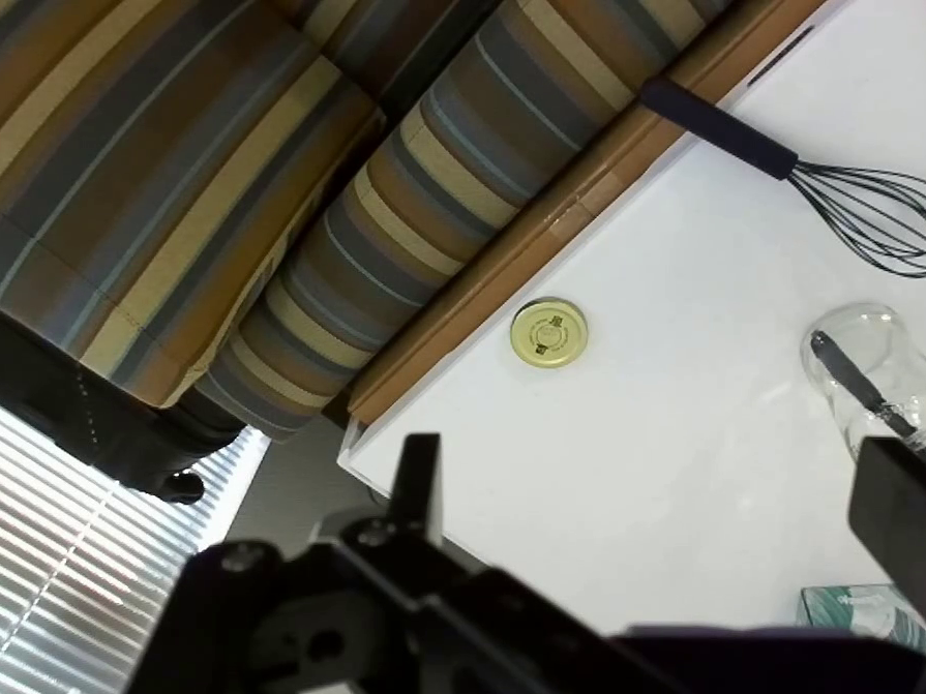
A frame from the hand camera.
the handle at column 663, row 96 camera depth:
0.540 m
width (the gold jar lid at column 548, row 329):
0.065 m
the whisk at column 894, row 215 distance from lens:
0.591 m
